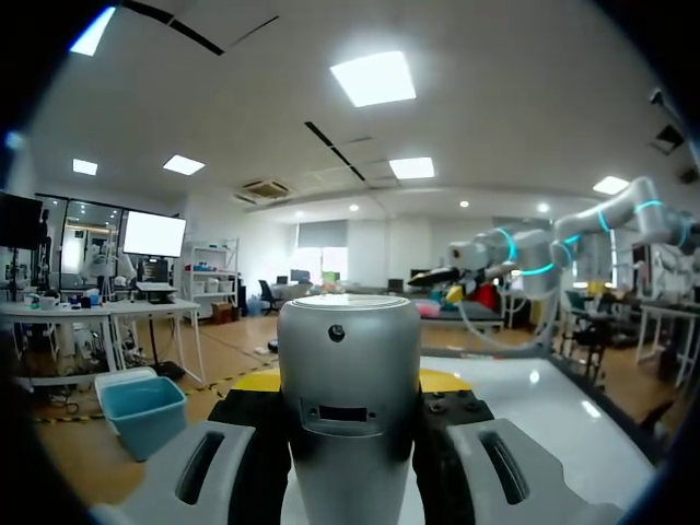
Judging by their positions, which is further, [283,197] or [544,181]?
[283,197]

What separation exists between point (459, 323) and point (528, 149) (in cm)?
247.3

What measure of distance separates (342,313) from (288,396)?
3.9 cm

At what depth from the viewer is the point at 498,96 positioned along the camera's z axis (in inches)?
53.53

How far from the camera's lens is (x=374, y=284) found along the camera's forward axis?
16.209ft

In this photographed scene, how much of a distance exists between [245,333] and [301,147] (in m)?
2.916

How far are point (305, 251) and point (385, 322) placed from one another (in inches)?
219.36

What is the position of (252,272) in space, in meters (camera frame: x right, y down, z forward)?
(-2.416, 0.055, 5.056)

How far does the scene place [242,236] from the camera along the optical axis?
4840 millimetres

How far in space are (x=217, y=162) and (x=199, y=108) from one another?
50.37 inches

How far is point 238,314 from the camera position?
418.2 cm

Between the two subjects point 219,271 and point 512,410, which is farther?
point 219,271

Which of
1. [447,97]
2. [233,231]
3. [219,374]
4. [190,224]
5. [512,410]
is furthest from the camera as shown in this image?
[233,231]

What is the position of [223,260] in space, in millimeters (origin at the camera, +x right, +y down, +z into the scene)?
(-2858, -211, 4458)

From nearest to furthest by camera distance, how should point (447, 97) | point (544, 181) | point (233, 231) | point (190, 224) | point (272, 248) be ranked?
point (447, 97) → point (544, 181) → point (190, 224) → point (233, 231) → point (272, 248)

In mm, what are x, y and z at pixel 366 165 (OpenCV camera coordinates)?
(170, -1549, 3177)

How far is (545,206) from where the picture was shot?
334.5 cm

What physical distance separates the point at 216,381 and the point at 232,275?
3215mm

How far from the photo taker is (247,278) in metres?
4.968

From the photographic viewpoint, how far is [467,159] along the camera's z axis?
266.0 centimetres

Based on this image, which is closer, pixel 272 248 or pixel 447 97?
pixel 447 97

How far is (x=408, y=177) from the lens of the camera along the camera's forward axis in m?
3.481

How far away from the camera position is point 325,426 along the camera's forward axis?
0.218 ft
